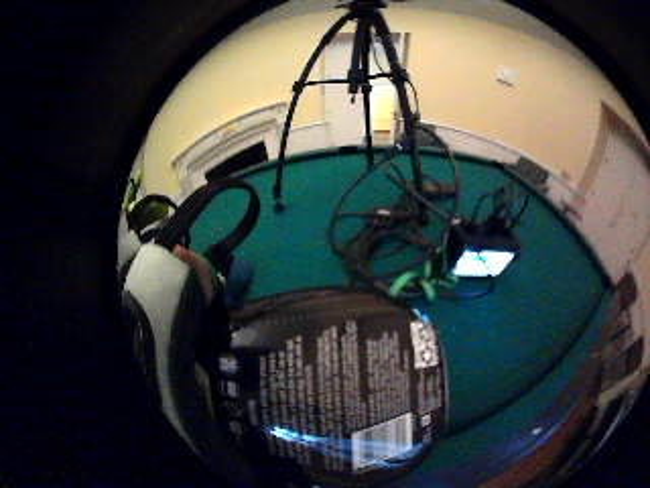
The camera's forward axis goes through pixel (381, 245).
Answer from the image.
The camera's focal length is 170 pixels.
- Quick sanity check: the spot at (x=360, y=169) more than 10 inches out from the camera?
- yep
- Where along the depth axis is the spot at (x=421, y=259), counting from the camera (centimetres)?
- Estimated at 33.6 centimetres.
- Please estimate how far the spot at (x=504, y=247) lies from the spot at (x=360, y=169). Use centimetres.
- Around 62.9 centimetres, point to point.
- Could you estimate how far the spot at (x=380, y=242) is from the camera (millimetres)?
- 363 millimetres, roughly.
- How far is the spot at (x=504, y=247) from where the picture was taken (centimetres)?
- I'd say 23.9 centimetres.
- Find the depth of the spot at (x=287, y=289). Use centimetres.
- 27.7 centimetres or so.
